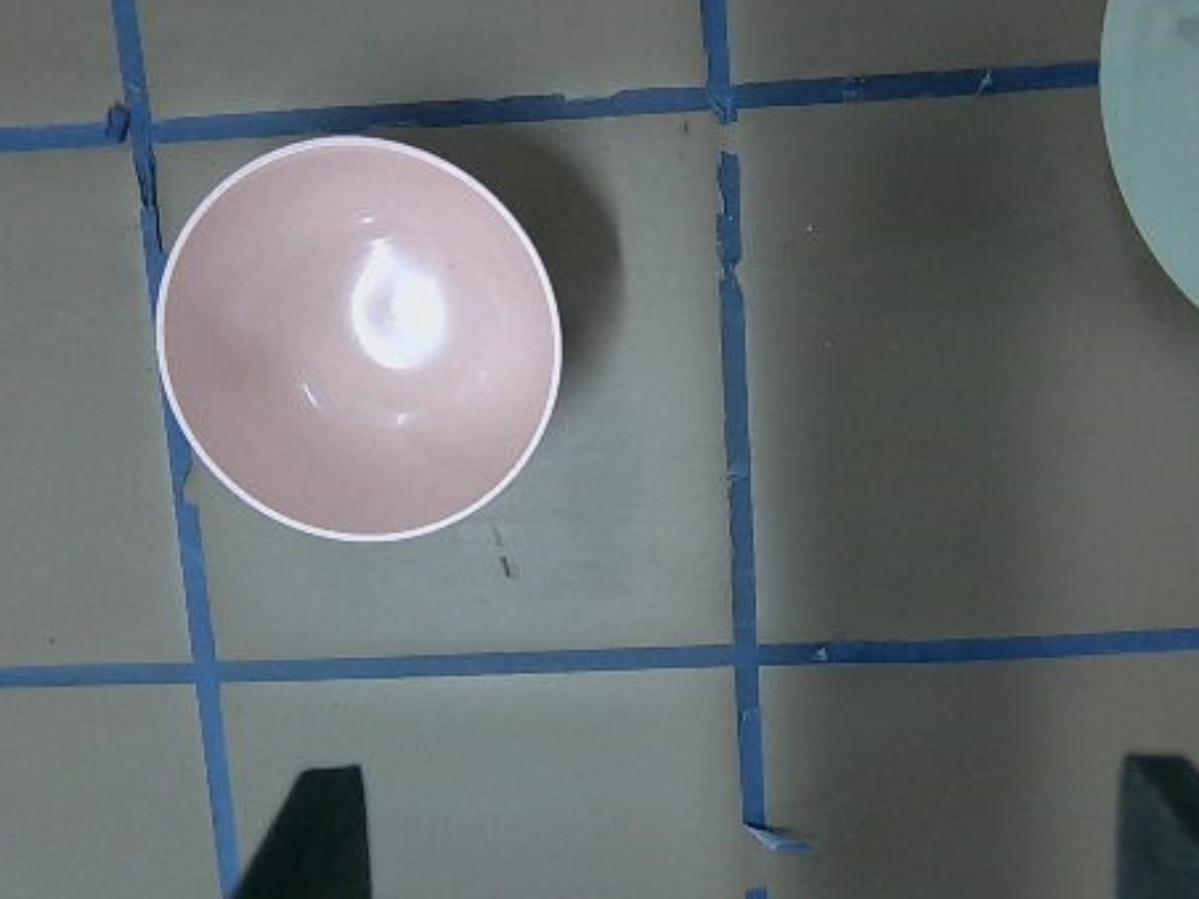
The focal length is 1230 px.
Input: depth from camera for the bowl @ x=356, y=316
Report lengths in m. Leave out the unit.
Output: 0.509
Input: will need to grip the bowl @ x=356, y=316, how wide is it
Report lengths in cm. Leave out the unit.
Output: 14.8
